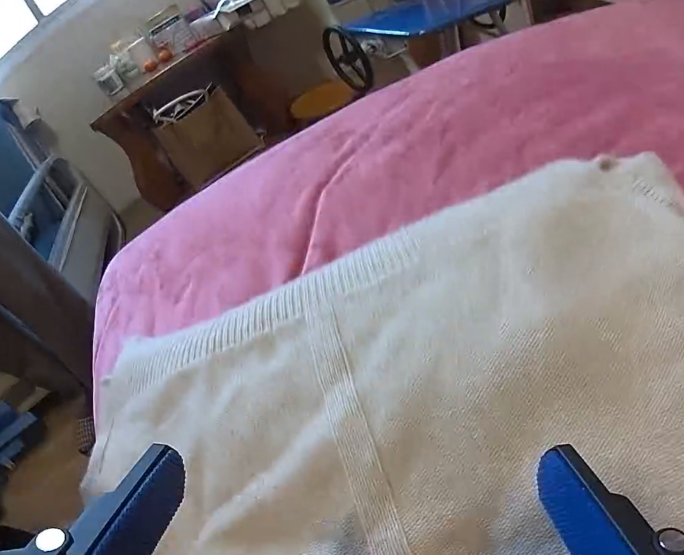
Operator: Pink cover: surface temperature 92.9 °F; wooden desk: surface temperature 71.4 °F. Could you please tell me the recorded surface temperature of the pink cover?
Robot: It is 92.9 °F.
Operator: Depth of the cream sweater at (436, 391) from the viewer, in cm?
Robot: 17.0cm
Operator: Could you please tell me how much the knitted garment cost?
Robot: Sorry, the photo doesn't show its price.
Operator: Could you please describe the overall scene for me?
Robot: A cream knitted garment is spread out on a pink-covered surface, with two blue gripper fingers at the bottom edge of the view. Behind it is a room with a wooden desk holding assorted small items, a brown bag, and a blue-topped surface near a black wheel.
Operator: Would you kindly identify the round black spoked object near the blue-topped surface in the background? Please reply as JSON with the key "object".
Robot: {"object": "wheel"}
